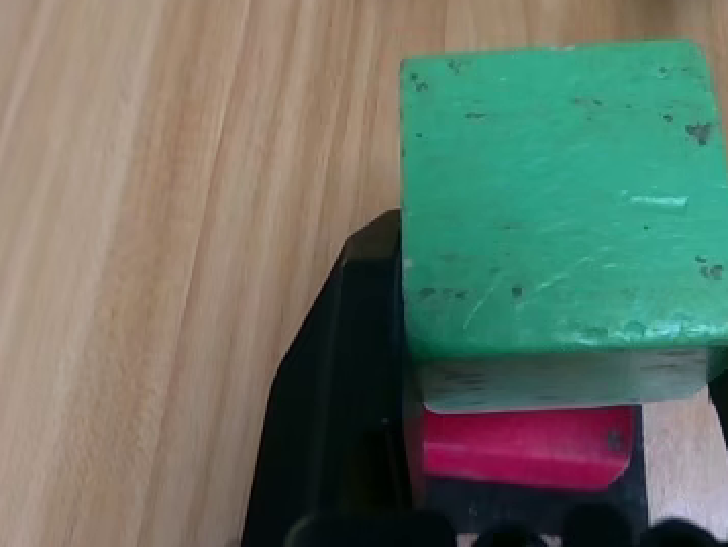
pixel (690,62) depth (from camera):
4.1 in
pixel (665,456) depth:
6.8 in
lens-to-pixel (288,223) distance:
7.9 in
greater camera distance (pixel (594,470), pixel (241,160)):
pixel (241,160)
